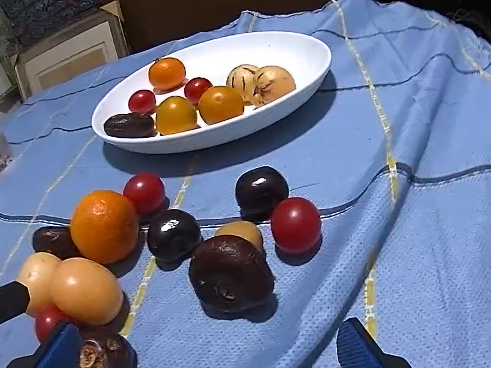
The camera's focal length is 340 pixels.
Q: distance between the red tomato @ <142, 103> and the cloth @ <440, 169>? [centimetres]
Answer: 28.9 cm.
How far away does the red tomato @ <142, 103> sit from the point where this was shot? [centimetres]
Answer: 33.7 cm.
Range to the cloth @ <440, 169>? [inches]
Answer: 7.3 in.
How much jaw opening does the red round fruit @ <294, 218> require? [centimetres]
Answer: 2.7 cm.
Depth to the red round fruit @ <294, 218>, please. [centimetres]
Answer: 17.0 cm.
